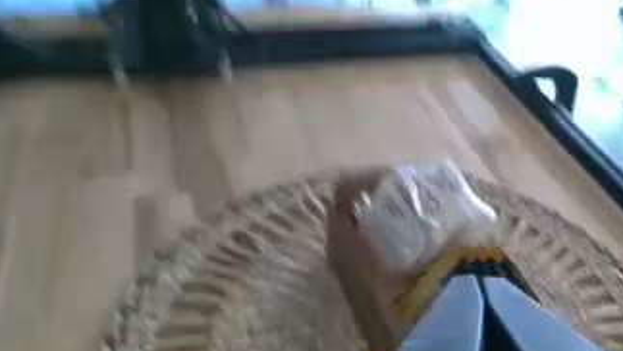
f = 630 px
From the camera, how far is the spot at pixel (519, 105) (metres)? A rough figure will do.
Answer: 0.68 m.
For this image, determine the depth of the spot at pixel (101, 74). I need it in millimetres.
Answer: 710 mm.
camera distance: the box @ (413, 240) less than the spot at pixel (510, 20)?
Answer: Yes.
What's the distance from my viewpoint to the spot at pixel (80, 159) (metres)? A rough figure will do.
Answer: 0.58 m.
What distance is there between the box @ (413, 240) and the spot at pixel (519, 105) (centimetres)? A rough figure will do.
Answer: 35 cm.
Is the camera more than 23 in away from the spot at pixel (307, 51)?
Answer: Yes.
